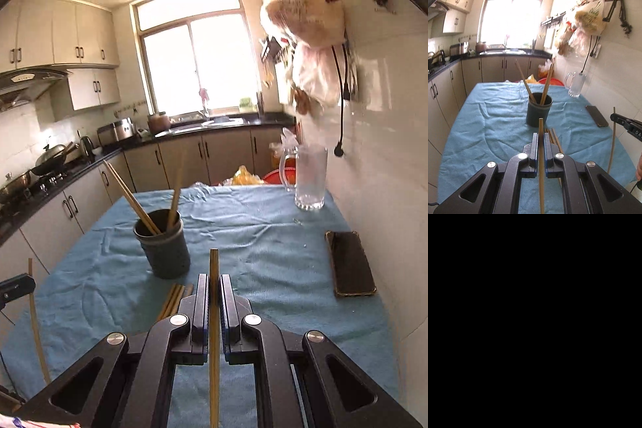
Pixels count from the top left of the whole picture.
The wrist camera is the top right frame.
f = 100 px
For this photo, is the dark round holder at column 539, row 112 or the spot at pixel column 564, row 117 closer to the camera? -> dark round holder at column 539, row 112
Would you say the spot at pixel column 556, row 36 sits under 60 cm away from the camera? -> No.
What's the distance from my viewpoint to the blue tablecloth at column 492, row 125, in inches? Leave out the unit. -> 13.2
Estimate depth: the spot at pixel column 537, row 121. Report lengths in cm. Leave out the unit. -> 34.5
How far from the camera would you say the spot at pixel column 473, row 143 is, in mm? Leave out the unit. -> 259
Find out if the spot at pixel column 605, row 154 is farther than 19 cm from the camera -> Yes.
